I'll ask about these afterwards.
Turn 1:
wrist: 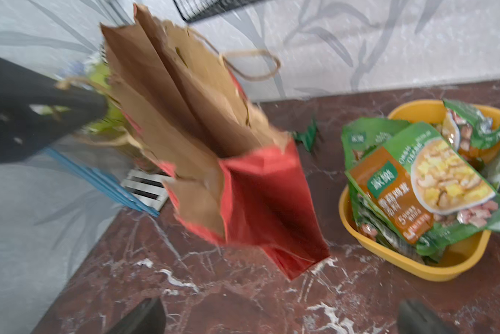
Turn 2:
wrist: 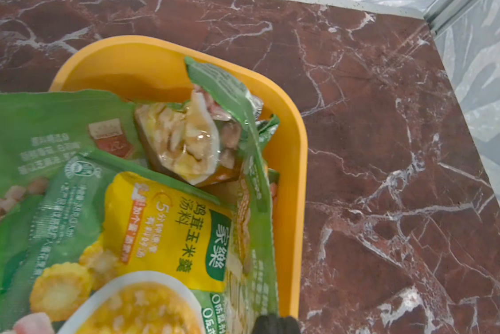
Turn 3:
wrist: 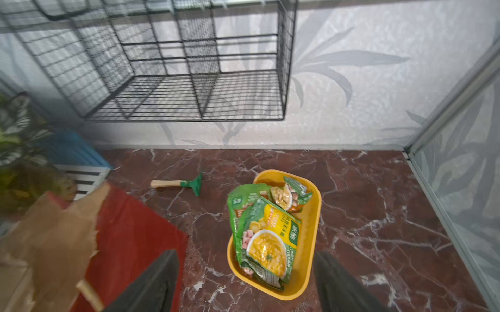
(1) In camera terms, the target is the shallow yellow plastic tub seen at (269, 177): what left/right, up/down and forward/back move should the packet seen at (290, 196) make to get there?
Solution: Left 4.0 cm; up 3.6 cm; forward 6.0 cm
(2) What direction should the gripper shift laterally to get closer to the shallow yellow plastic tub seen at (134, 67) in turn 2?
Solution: Left
